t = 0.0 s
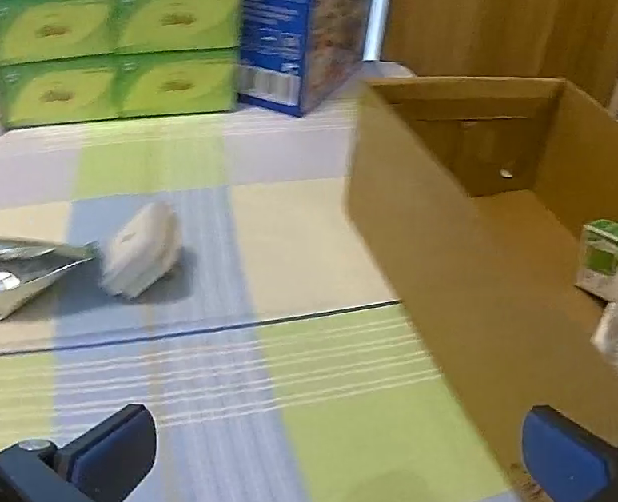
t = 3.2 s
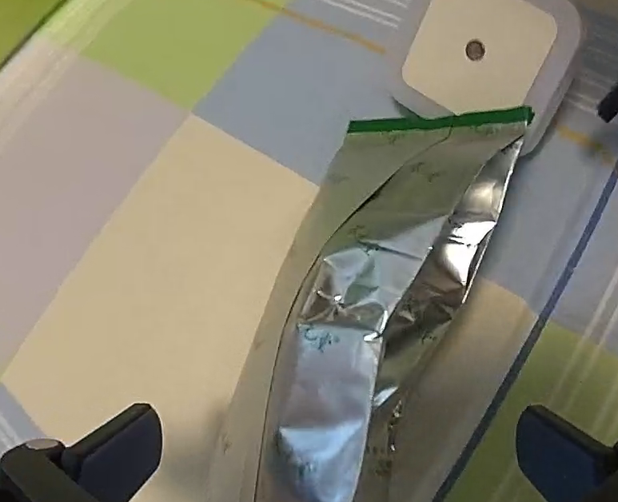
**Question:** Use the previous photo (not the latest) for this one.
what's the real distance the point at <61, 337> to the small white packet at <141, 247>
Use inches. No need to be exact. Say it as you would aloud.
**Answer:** three inches

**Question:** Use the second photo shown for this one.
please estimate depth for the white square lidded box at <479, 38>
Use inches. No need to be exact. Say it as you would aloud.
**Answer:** eight inches

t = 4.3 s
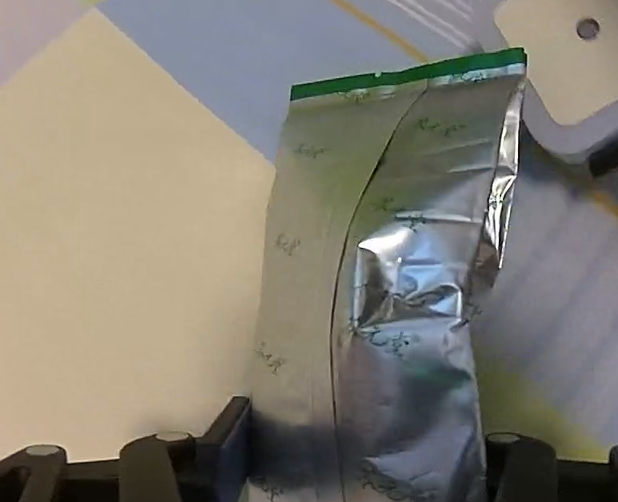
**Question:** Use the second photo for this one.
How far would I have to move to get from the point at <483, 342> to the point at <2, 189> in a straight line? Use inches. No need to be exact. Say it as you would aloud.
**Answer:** ten inches

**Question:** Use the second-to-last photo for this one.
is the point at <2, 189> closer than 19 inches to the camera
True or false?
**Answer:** true

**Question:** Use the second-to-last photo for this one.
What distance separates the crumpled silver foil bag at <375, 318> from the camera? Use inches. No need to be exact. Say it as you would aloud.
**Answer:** six inches

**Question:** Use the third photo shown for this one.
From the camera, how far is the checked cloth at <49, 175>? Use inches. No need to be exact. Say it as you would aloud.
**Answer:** eight inches

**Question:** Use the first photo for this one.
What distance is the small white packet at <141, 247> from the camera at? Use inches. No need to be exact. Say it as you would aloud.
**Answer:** sixteen inches

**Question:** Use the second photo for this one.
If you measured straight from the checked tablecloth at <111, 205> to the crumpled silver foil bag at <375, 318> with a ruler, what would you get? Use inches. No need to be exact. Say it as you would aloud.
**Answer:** six inches

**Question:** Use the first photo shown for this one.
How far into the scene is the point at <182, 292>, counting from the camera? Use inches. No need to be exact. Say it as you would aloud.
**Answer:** eighteen inches

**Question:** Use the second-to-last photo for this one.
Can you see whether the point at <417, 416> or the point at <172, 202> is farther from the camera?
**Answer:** the point at <172, 202>

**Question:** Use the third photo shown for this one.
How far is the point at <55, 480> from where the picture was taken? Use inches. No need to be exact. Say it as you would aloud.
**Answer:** three inches

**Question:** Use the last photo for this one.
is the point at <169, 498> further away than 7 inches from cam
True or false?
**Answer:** false

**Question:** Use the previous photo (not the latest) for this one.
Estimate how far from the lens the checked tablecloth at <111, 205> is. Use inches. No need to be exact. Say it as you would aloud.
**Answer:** ten inches

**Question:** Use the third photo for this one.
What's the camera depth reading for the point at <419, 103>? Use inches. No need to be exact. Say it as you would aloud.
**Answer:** five inches

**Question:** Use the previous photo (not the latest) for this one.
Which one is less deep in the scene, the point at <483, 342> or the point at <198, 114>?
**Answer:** the point at <483, 342>

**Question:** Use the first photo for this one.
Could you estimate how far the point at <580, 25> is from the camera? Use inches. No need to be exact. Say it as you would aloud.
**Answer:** thirty-five inches

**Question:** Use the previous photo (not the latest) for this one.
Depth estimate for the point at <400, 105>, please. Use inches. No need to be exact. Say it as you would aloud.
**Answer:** ten inches

